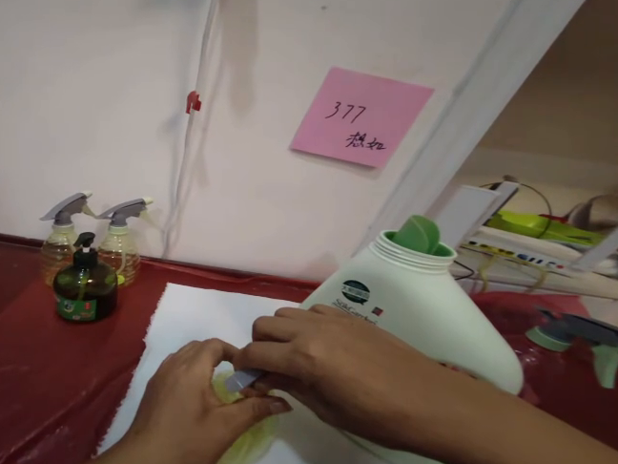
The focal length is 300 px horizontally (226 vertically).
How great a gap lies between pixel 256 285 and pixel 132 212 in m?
0.287

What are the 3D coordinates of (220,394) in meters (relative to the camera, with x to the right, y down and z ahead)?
(-0.068, 0.166, 0.232)

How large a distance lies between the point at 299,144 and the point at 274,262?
0.277m

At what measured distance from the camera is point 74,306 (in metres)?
0.318

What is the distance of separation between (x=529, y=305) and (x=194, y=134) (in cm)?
71.6

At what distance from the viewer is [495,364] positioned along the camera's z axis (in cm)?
29.2

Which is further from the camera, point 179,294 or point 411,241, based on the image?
point 179,294

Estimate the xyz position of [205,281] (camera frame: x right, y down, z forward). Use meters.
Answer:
(-0.178, 0.115, 0.505)

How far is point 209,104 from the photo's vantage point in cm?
39.0

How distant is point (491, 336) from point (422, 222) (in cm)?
12.1

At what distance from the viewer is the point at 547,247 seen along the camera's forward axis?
2.896 feet

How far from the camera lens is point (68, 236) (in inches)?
13.57

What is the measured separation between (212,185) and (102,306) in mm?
291

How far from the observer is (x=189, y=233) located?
50.6 cm

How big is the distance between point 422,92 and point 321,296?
0.372 m

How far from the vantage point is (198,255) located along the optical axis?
1.768ft

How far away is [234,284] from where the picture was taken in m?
0.527

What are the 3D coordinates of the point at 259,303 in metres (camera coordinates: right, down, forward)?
(-0.083, 0.155, 0.509)

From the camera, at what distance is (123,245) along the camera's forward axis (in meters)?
0.400

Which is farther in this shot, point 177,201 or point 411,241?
point 177,201
